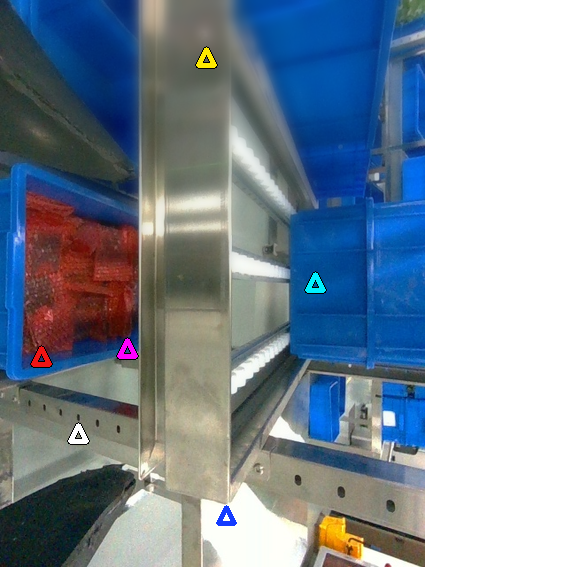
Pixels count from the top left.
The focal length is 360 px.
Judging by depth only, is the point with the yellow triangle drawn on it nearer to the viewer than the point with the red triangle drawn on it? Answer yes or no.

yes

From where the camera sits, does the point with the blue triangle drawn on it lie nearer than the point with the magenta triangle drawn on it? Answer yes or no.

yes

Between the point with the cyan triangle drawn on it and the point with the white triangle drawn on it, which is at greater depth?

the point with the cyan triangle drawn on it

